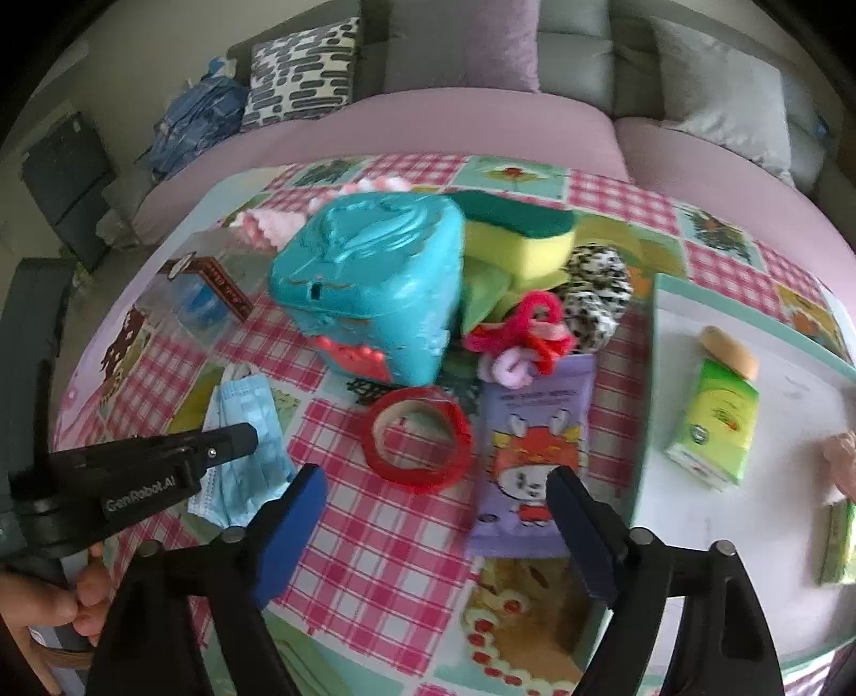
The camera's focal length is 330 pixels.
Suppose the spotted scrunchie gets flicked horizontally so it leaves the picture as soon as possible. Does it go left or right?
Right

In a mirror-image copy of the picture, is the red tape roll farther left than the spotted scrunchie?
No

